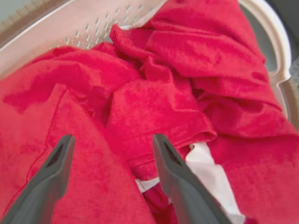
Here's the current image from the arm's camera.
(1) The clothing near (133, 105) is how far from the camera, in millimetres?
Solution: 161 mm
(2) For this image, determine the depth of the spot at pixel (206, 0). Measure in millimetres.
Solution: 169 mm
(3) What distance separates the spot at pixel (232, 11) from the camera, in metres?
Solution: 0.169 m
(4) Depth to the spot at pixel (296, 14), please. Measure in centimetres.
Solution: 37.2 cm
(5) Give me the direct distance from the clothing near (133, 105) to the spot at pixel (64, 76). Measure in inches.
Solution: 2.5 in
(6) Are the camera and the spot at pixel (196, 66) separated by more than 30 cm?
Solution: nope
